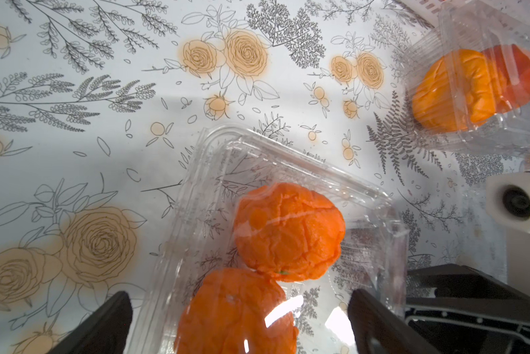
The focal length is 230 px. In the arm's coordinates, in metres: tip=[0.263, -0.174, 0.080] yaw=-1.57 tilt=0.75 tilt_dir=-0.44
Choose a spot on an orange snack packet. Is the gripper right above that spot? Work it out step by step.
Orange snack packet: pixel (485, 84)
Where the gripper would land: (202, 269)
Error right in the image ≈ 0.246 m
Error up in the image ≈ 0.146 m
Image right, in the arm's axes = (cos(yaw), sin(yaw)) = (cos(-1.57), sin(-1.57)) = (0.001, -1.000)
Image up, in the arm's axes = (-sin(yaw), cos(yaw)) = (1.000, 0.001)
Move = error right · image right + error up · image up = 0.246 · (0.001, -1.000) + 0.146 · (1.000, 0.001) = (0.146, -0.246) m
New position = tip + move = (0.263, -0.174) + (0.146, -0.246) = (0.409, -0.420) m
Distance to move = √(0.146² + (-0.246)²) = 0.286 m
Lined up (within 0.02 m)? 0.286 ≥ 0.02, so no
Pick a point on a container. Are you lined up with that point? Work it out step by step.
Container: pixel (239, 161)
Where the gripper would land: (202, 269)
Error right in the image ≈ 0.027 m
Error up in the image ≈ 0.073 m
Image right, in the arm's axes = (cos(yaw), sin(yaw)) = (cos(-1.57), sin(-1.57)) = (0.001, -1.000)
Image up, in the arm's axes = (-sin(yaw), cos(yaw)) = (1.000, 0.001)
Move = error right · image right + error up · image up = 0.027 · (0.001, -1.000) + 0.073 · (1.000, 0.001) = (0.073, -0.027) m
New position = tip + move = (0.263, -0.174) + (0.073, -0.027) = (0.336, -0.201) m
Distance to move = √(0.073² + (-0.027)²) = 0.078 m
Lined up (within 0.02 m)? 0.078 ≥ 0.02, so no
